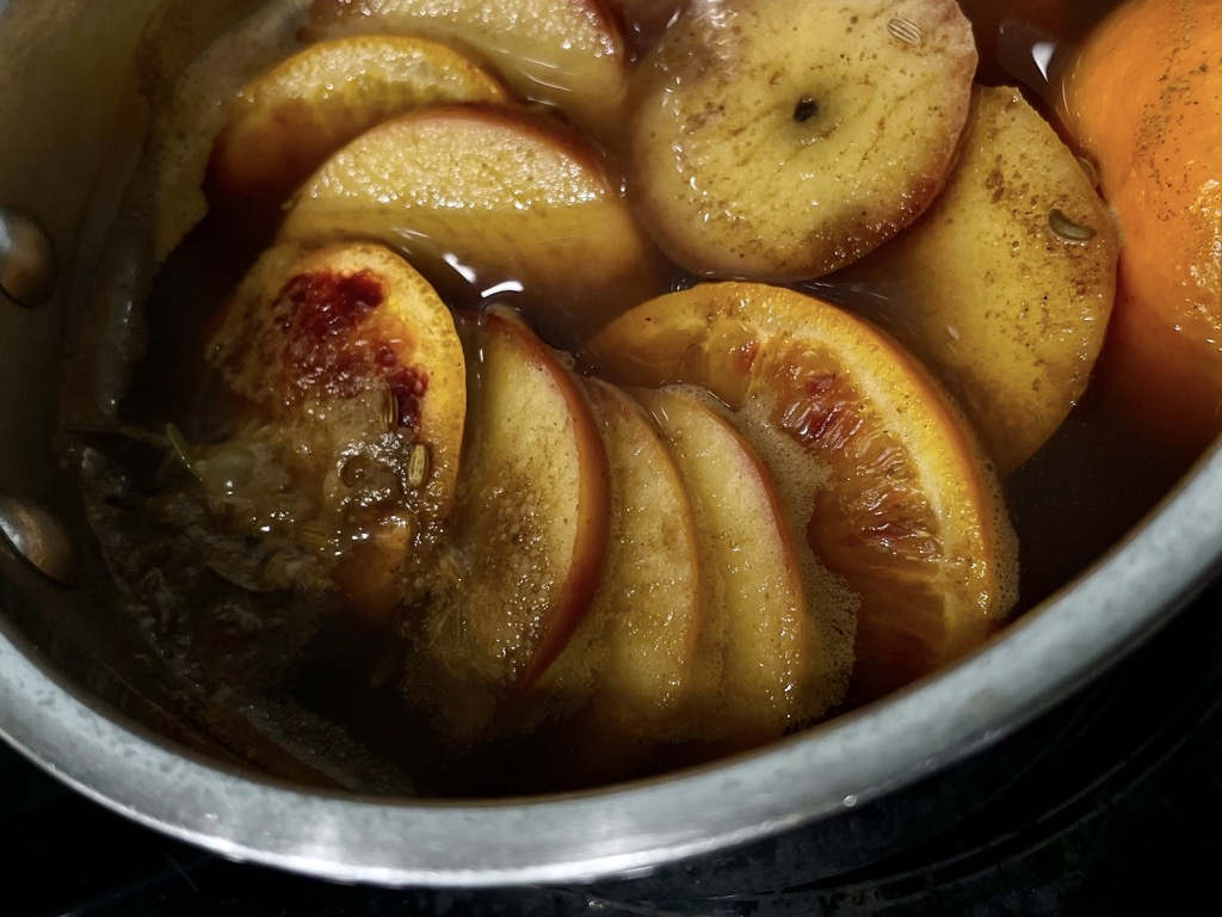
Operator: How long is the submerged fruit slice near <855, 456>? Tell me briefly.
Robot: 7.4 cm, roughly.
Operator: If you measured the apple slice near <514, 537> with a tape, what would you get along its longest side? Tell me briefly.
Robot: That's around 6.6 cm.
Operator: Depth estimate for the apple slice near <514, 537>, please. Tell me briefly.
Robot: The apple slice near <514, 537> sits about 24.6 cm away.
